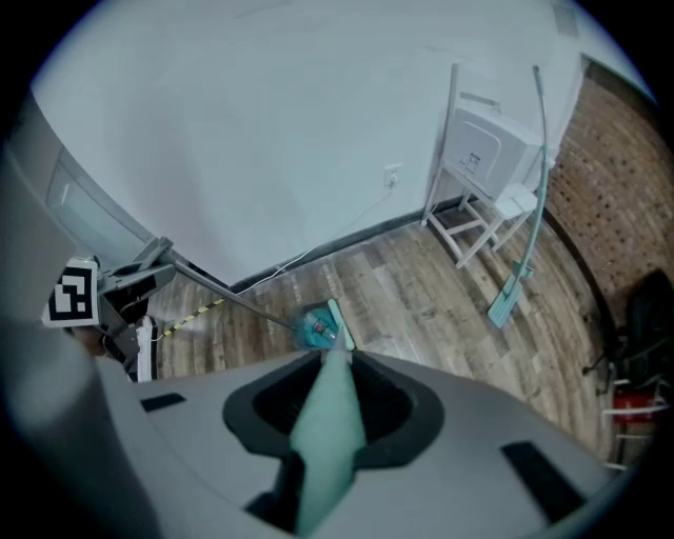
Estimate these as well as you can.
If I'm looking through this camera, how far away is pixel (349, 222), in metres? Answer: 0.797 m
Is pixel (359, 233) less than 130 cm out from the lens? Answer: yep
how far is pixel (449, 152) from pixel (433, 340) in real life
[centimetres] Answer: 82.1 cm
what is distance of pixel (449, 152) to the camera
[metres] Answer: 0.481 m
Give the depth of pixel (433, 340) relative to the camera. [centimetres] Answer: 63.4 cm
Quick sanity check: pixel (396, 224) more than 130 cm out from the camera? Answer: nope
